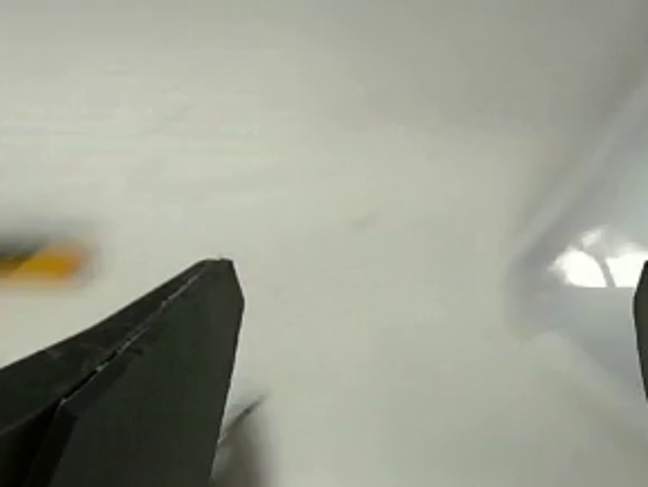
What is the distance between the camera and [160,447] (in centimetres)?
11.6

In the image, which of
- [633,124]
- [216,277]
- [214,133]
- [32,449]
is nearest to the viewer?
[32,449]

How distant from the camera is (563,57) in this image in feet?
0.87

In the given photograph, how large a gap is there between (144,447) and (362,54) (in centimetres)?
18.8

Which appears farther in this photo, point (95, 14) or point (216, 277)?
point (95, 14)

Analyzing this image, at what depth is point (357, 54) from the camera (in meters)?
0.28

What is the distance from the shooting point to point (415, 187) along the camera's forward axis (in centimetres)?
27.4

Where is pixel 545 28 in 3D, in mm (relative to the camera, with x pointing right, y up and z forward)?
(70, 67, 267)

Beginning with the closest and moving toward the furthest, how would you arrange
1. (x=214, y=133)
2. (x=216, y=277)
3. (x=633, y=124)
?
(x=216, y=277), (x=633, y=124), (x=214, y=133)

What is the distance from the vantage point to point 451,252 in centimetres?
27.3

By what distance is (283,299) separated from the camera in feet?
0.92

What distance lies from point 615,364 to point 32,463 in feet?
0.71

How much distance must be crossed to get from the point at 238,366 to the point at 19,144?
0.10m

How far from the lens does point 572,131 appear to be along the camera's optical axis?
0.870ft

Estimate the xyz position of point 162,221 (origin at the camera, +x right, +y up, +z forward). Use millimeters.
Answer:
(-50, 8, 285)

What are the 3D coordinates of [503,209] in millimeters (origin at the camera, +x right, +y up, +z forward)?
(56, 10, 269)

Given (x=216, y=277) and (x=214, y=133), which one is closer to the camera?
(x=216, y=277)

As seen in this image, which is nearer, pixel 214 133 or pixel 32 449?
pixel 32 449

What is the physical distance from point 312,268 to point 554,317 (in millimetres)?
76

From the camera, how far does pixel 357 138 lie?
0.28m

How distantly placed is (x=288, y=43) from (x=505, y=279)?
100mm

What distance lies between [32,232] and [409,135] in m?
0.12

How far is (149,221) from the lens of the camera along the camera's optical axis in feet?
0.94
